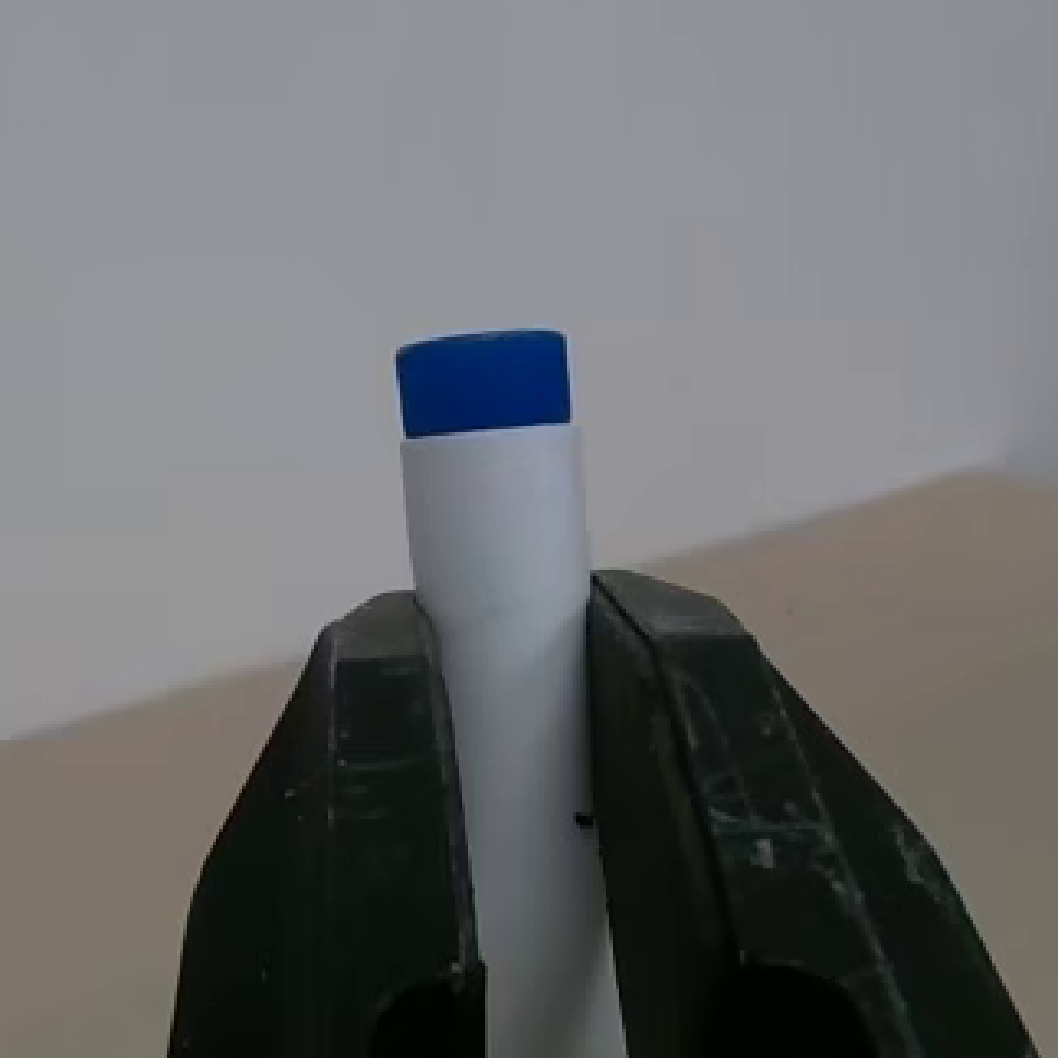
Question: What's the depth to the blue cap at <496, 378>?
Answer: Depth: 91 mm.

